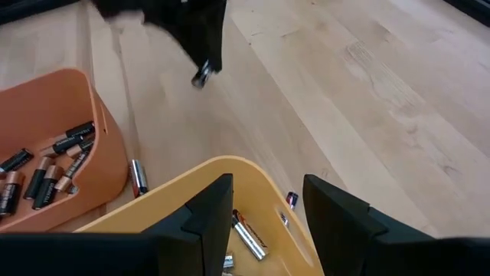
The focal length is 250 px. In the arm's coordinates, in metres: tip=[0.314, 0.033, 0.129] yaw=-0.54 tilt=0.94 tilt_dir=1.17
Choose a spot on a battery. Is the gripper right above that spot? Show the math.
Battery: at (253, 241)
Spot straight below the gripper: (281, 223)
Gap right in the picture ≈ -0.029 m
Gap up in the picture ≈ -0.001 m
Picture right, in the arm's axes = (cos(yaw), sin(yaw)) = (cos(-0.54), sin(-0.54)) = (0.858, -0.514)
Picture up, in the arm's axes = (-sin(yaw), cos(yaw)) = (0.514, 0.858)
Move = gap right · picture right + gap up · picture up = -0.029 · (0.858, -0.514) + (-0.001) · (0.514, 0.858) = (-0.025, 0.014) m
New position = tip + move = (0.314, 0.033) + (-0.025, 0.014) = (0.289, 0.047) m
Length of the move = √((-0.025)² + 0.014²) = 0.029 m
Lined up (within 0.02 m)? 0.029 ≥ 0.02, so no
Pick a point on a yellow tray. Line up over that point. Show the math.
Yellow tray: at (292, 260)
Spot straight below the gripper: (281, 223)
Gap right in the picture ≈ 0.004 m
Gap up in the picture ≈ -0.019 m
Picture right, in the arm's axes = (cos(yaw), sin(yaw)) = (cos(-0.54), sin(-0.54)) = (0.858, -0.514)
Picture up, in the arm's axes = (-sin(yaw), cos(yaw)) = (0.514, 0.858)
Move = gap right · picture right + gap up · picture up = 0.004 · (0.858, -0.514) + (-0.019) · (0.514, 0.858) = (-0.006, -0.018) m
New position = tip + move = (0.314, 0.033) + (-0.006, -0.018) = (0.308, 0.015) m
Length of the move = √((-0.006)² + (-0.018)²) = 0.019 m
Already lined up (within 0.02 m)? 0.019 < 0.02, so yes
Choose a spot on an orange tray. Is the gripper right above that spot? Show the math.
Orange tray: at (53, 103)
Spot straight below the gripper: (281, 223)
Gap right in the picture ≈ -0.251 m
Gap up in the picture ≈ 0.142 m
Picture right, in the arm's axes = (cos(yaw), sin(yaw)) = (cos(-0.54), sin(-0.54)) = (0.858, -0.514)
Picture up, in the arm's axes = (-sin(yaw), cos(yaw)) = (0.514, 0.858)
Move = gap right · picture right + gap up · picture up = -0.251 · (0.858, -0.514) + 0.142 · (0.514, 0.858) = (-0.142, 0.251) m
New position = tip + move = (0.314, 0.033) + (-0.142, 0.251) = (0.172, 0.284) m
Length of the move = √((-0.142)² + 0.251²) = 0.288 m
Lined up (within 0.02 m)? 0.288 ≥ 0.02, so no
